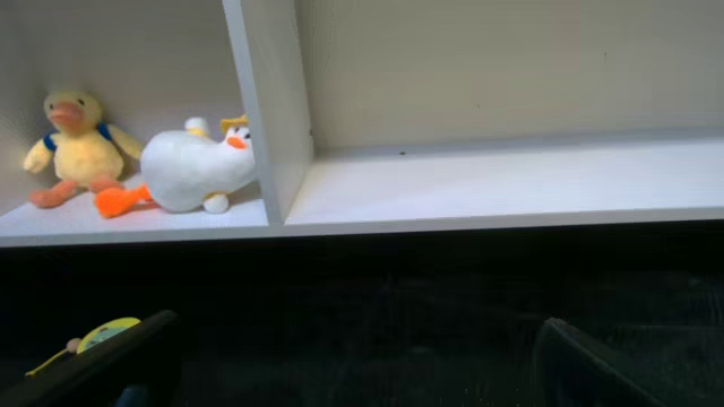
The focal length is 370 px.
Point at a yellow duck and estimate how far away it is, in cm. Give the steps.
Pixel: (88, 159)
Endpoints: (68, 198), (100, 105)
Span in pixels = √((100 − 68)² + (198 − 105)²) = 98 px
True span ≈ 11.2 cm
Distance = focal length × true span ÷ span in pixels = 370 × 11.2 ÷ 98 = 42.3 cm
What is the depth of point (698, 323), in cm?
29.7
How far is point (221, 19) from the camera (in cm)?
40.5
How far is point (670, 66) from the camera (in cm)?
41.5
